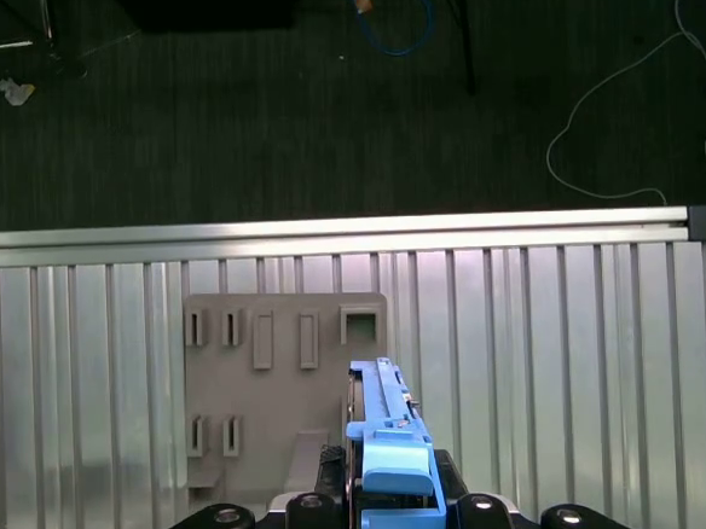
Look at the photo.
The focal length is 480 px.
Determine whether the ribbed table seen at (x=576, y=332) is located at a distance greater than 9.2 in from the camera. -> Yes
Am I right that point (x=305, y=60) is closer to the camera than the grey slotted plate seen at (x=284, y=367), or not? -> No
I want to know how far point (x=449, y=294) is from the camera. (Unit: inches) -> 20.0 in
From the camera, how far is point (x=187, y=478) (inches)? -> 18.6 in
